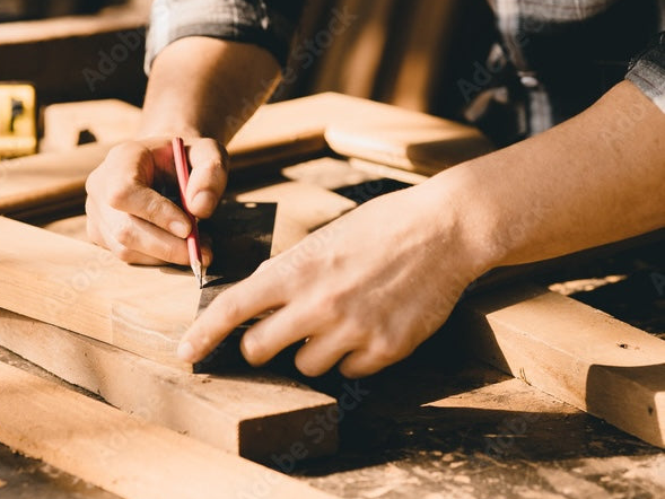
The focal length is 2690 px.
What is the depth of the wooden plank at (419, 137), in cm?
192.5
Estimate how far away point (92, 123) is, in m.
2.11
